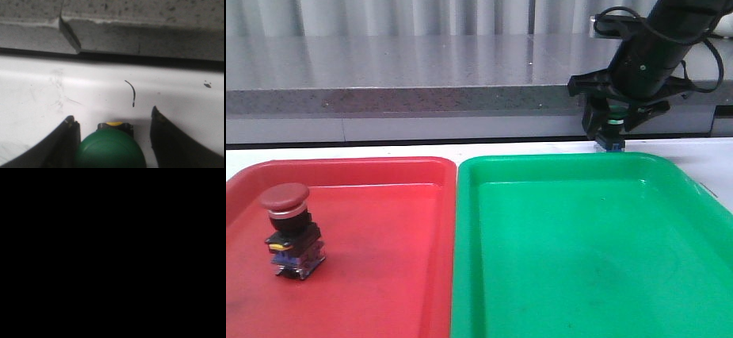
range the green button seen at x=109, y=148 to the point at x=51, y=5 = 8.1 centimeters
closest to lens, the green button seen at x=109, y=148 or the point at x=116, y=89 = the green button seen at x=109, y=148
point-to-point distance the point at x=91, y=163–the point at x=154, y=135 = 4.1 centimeters
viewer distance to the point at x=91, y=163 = 8.8 centimeters
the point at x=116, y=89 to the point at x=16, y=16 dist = 10.9 centimeters
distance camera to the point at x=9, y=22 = 9.4 centimeters
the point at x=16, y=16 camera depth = 9.4 centimeters
